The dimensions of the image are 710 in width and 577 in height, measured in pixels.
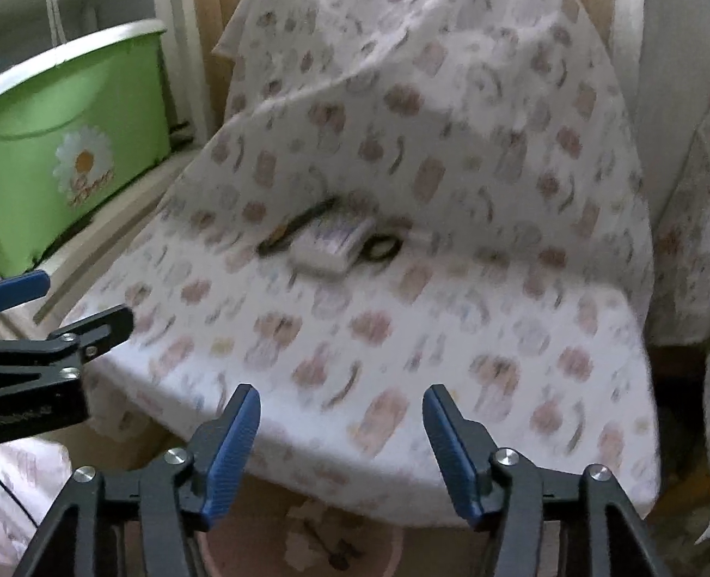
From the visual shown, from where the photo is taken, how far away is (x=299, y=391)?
21.4 centimetres

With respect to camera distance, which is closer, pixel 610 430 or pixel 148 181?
pixel 610 430

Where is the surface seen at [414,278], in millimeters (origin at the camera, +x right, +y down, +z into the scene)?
(52, -9, 291)

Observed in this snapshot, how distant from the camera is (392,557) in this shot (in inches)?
10.99

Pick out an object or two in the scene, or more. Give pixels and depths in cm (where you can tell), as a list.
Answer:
- green tub (53,144)
- patterned sheet (397,329): 25.1 cm
- small dark ring (382,247)
- dark snack wrapper (297,228): 32.3 cm
- white pastel box (332,247): 28.1 cm

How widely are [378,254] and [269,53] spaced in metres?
0.361

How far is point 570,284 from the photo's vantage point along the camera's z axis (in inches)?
11.06

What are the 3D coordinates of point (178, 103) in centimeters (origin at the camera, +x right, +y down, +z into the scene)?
(-34.8, -37.8, 52.9)

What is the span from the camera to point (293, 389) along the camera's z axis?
21.6 centimetres

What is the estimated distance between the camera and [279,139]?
30.7cm

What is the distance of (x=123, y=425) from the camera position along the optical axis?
387 mm

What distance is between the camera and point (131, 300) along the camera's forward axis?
0.285 metres

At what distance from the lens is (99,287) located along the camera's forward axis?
0.993 feet

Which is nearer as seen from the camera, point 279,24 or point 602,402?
point 602,402

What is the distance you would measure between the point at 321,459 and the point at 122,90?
0.567 meters

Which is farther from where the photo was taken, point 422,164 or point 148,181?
point 148,181

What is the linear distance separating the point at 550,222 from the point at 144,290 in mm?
407

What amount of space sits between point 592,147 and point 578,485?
324mm
